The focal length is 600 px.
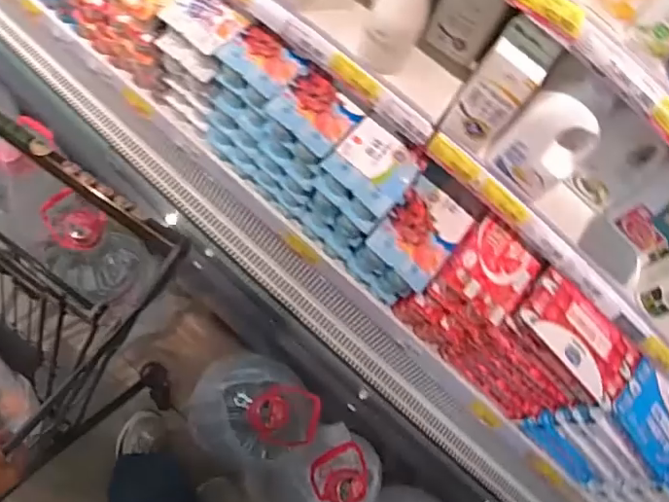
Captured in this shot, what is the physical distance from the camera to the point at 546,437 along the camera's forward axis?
1128 millimetres

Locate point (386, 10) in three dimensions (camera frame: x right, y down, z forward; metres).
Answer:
(0.086, -0.323, 0.787)

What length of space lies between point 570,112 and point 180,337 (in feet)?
3.371

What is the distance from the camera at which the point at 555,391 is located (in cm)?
98.3

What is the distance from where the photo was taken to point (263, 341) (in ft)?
4.275

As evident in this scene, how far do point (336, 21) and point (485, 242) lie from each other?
16.49 inches

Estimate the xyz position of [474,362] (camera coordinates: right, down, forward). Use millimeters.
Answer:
(273, 213, 1099)

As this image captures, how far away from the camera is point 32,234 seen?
1049 mm

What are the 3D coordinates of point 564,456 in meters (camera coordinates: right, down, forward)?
(0.497, 0.429, 1.118)

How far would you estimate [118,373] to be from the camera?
4.457 feet

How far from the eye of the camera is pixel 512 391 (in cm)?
109.6

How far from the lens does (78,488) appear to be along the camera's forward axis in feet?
3.949

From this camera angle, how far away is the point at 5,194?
1.041 m

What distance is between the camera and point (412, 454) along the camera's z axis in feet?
4.248
